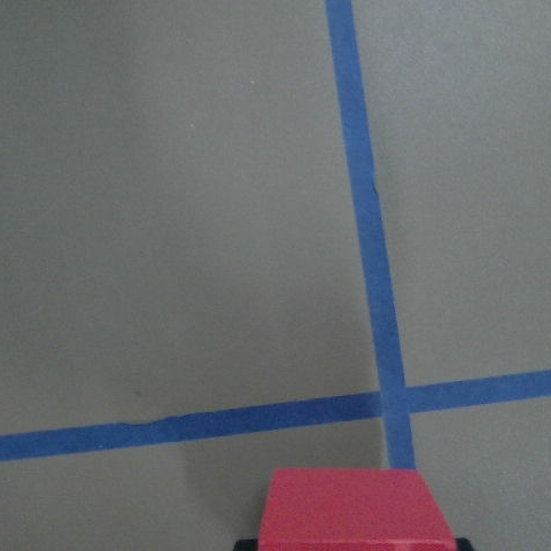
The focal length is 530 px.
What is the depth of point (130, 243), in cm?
20.7
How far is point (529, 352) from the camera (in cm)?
20.5
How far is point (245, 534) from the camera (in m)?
0.21
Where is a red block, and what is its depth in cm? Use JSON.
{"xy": [320, 510], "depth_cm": 15.4}
